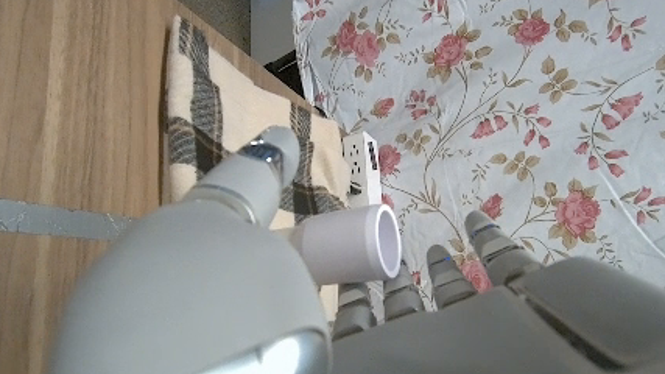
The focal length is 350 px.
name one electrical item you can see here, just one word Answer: outlet
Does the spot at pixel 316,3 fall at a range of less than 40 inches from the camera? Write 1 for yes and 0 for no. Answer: 1
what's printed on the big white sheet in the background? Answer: pink flowers with leafy stems
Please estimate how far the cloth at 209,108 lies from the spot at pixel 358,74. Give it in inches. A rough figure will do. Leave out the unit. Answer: 16
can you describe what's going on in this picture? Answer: a grey robotic hand reaches over a wooden surface, with a pale hollow cylinder near its thumb. behind it there's a folded cream and dark fabric, a white power strip, and a big floral sheet.
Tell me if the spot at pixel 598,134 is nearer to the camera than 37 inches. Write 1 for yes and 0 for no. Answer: 1
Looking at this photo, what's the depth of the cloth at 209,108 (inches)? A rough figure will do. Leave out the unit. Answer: 13
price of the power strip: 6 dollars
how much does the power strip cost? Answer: 6 dollars
